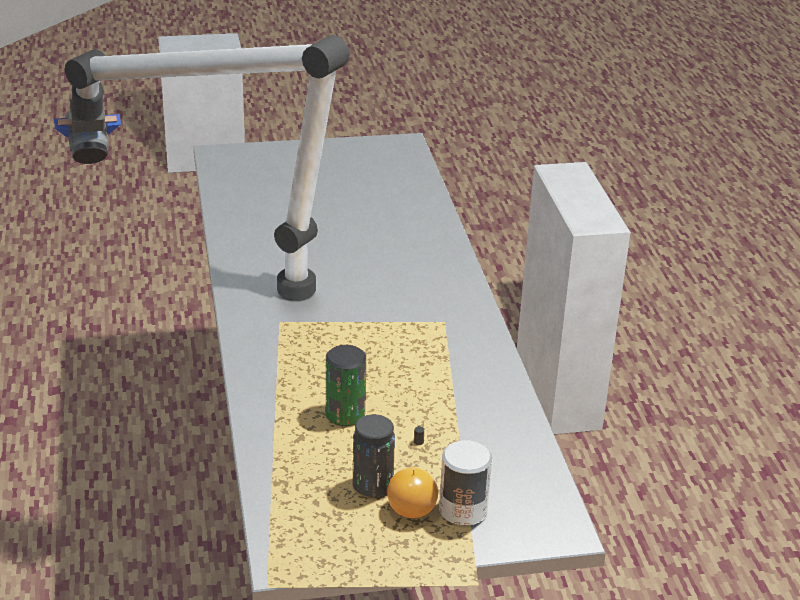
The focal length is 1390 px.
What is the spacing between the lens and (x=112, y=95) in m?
5.150

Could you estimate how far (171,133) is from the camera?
180.39 inches

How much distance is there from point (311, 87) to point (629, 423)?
1640 millimetres

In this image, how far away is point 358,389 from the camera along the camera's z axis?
2.224 m

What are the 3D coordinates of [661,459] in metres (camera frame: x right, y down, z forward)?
(0.658, 0.401, 3.493)

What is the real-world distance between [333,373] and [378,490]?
0.212 meters

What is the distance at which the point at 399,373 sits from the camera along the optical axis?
2385 mm

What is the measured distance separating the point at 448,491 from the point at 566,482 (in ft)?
0.729

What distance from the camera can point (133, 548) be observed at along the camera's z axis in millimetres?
3169

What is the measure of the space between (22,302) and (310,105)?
1931mm

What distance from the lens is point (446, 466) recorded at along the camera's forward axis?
2.025m

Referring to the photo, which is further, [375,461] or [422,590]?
[422,590]

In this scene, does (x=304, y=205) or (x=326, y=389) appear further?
(x=304, y=205)

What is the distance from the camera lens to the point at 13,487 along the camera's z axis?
10.921ft

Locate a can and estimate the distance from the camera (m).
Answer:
(465,482), 2.020 m

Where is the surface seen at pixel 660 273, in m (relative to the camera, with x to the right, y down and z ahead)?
(0.794, -0.081, 4.230)

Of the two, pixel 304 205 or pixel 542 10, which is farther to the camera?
pixel 542 10

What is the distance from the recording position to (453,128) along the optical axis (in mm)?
5010
